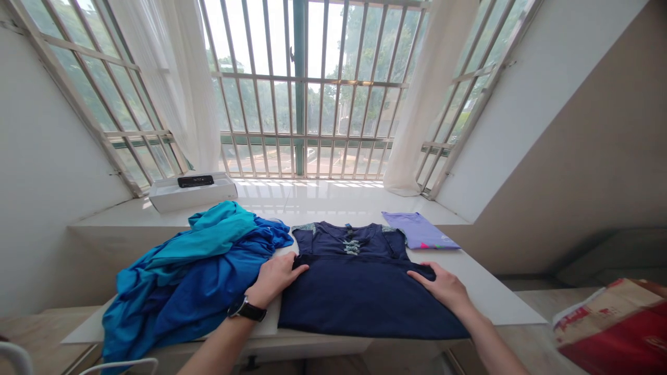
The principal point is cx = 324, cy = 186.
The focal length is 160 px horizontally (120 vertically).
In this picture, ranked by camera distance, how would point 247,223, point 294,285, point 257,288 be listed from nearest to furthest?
1. point 257,288
2. point 294,285
3. point 247,223

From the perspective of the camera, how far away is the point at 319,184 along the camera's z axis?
53.36 inches

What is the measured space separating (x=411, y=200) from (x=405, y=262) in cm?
76.2

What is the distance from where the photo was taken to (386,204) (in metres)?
1.22

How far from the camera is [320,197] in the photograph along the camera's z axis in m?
1.46

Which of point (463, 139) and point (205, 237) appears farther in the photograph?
point (463, 139)

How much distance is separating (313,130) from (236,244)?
102.6 centimetres

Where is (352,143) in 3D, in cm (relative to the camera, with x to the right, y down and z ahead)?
(20.7, -42.6, 119.7)

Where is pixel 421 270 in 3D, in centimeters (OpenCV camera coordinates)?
(25.4, 28.9, 42.2)

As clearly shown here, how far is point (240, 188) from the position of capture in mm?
1414

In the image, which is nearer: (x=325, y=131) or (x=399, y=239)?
(x=399, y=239)

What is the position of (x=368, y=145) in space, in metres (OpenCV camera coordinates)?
(0.324, -0.407, 1.208)

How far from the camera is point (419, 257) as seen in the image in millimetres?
479

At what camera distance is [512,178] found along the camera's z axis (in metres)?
0.65

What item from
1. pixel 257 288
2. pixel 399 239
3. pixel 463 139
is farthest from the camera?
pixel 463 139

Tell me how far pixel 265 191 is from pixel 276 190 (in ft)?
0.36

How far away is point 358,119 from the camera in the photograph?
3.564 feet

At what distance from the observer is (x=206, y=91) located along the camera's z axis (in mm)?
890

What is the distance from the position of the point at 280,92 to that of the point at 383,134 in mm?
766

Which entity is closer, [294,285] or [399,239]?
[294,285]

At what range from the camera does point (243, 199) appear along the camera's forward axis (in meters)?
1.48

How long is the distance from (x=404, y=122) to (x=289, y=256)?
1.16 meters

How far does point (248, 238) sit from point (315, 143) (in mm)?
960
